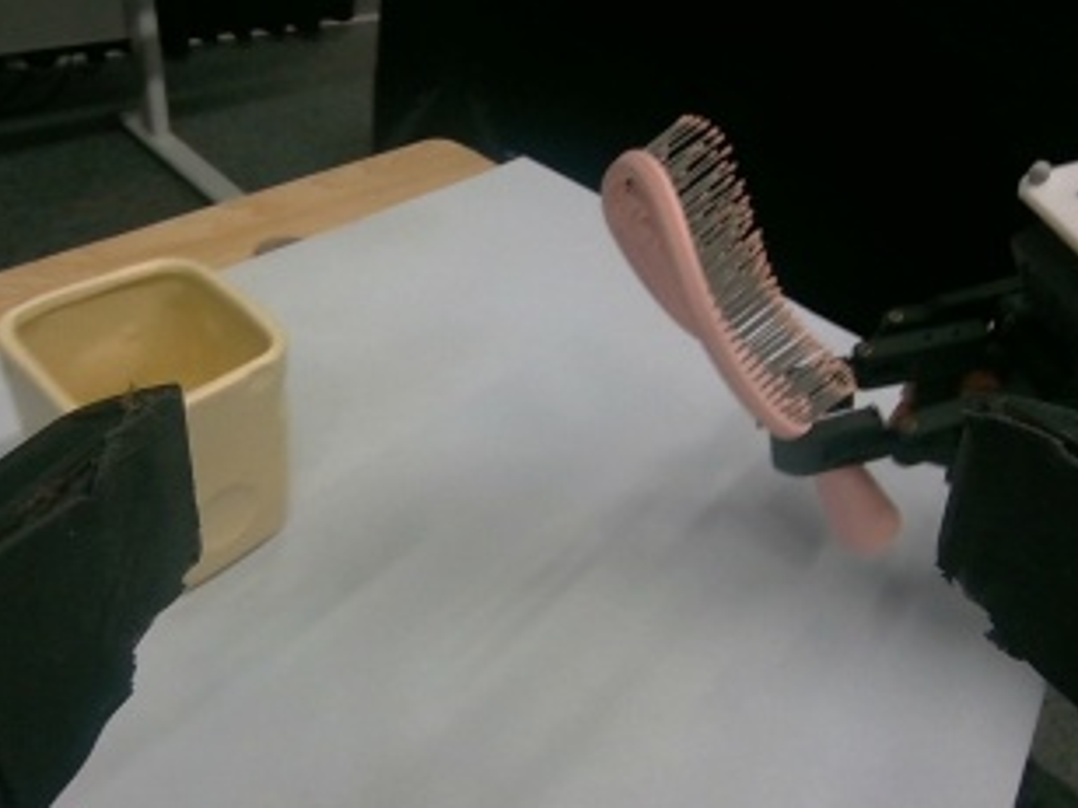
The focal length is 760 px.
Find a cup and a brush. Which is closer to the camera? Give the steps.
Cup: at (148, 327), depth ≈ 32.3 cm
Brush: at (673, 201), depth ≈ 23.8 cm
Compare the depths: 23.8 < 32.3
Answer: brush
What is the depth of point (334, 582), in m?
0.340
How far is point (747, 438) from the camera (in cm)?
45.9
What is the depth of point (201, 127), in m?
1.920
